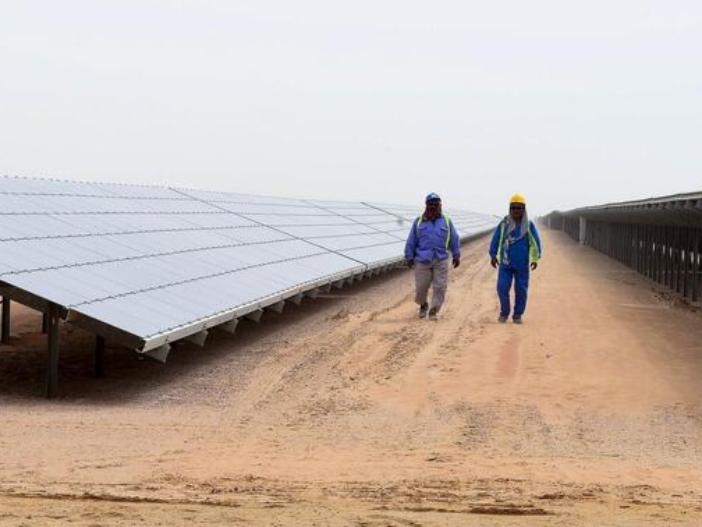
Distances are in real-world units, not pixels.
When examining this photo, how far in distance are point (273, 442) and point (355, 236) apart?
22.7 m

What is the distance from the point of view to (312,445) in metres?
8.58

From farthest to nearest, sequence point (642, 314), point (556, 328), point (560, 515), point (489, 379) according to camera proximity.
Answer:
point (642, 314) > point (556, 328) > point (489, 379) > point (560, 515)

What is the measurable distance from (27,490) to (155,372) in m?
5.60

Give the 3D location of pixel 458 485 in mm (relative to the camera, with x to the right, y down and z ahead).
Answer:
(653, 1346, 7123)

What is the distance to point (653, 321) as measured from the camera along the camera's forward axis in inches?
710

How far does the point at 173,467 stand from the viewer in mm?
7558

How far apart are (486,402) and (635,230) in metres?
27.6

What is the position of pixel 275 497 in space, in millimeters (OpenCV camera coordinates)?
(-439, 1348, 6762)

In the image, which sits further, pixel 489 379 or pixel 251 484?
pixel 489 379

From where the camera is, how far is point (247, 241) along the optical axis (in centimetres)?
2031

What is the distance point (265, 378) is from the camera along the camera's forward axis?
12.0 metres

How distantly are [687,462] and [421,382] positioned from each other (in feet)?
12.5

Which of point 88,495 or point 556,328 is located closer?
point 88,495

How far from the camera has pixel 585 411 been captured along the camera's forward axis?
10.2 meters

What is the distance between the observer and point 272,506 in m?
6.50

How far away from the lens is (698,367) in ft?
43.0

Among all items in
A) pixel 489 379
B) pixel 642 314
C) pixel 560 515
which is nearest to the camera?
pixel 560 515

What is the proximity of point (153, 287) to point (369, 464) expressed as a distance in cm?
561

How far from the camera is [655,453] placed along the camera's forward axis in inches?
335

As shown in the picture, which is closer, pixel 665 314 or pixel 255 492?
pixel 255 492

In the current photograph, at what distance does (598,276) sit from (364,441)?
23.1 metres

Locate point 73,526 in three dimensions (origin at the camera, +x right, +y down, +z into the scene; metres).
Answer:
(-1.42, 1.34, 5.95)
